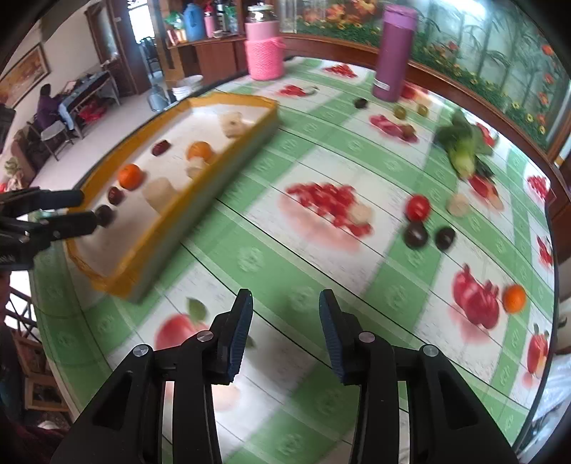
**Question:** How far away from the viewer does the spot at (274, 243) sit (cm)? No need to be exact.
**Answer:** That's 20 cm.

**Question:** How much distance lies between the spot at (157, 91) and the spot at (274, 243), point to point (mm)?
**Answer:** roughly 2447 mm

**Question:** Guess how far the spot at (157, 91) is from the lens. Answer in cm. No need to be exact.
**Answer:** The camera is 161 cm from the spot at (157, 91).

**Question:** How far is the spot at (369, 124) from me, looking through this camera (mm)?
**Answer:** About 293 mm.

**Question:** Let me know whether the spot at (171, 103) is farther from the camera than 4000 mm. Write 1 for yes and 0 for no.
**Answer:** 0

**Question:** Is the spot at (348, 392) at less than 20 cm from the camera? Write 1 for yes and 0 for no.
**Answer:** 1

